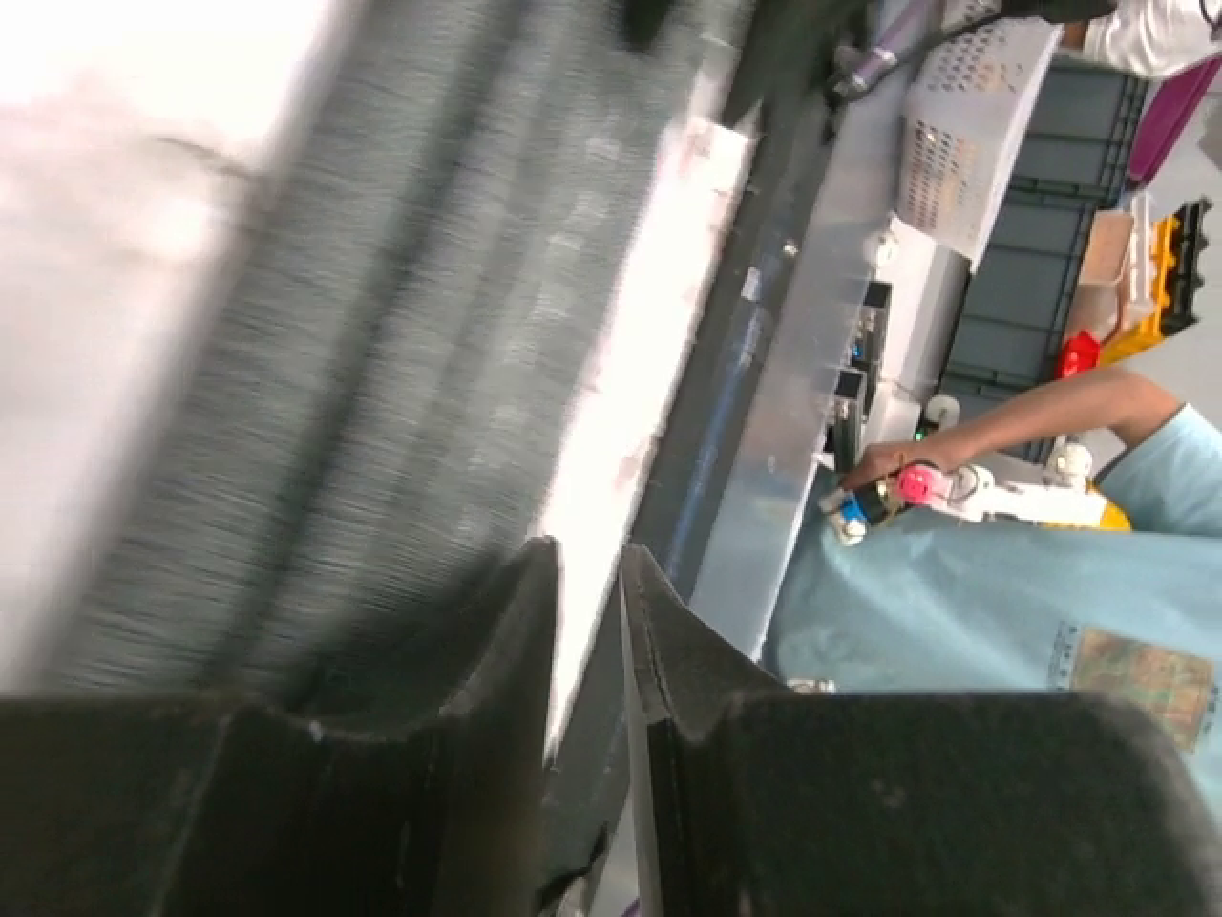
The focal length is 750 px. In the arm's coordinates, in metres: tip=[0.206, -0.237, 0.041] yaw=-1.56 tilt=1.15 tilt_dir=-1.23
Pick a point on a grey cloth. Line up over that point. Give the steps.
Grey cloth: pixel (358, 453)
Spot straight below the gripper: (515, 540)
Gap right in the picture ~ -0.032 m
Gap up in the picture ~ 0.037 m
Picture right, in the arm's axes = (cos(yaw), sin(yaw)) = (cos(-1.56), sin(-1.56)) = (0.011, -1.000)
Picture up, in the arm's axes = (-sin(yaw), cos(yaw)) = (1.000, 0.011)
Move = gap right * picture right + gap up * picture up = -0.032 * (0.011, -1.000) + 0.037 * (1.000, 0.011) = (0.037, 0.032) m
Target = tip + move = (0.206, -0.237) + (0.037, 0.032) = (0.243, -0.205) m
Length of the move = sqrt(0.037**2 + 0.032**2) = 0.049 m
Already lined up (within 0.02 m)? 0.049 >= 0.02, so no
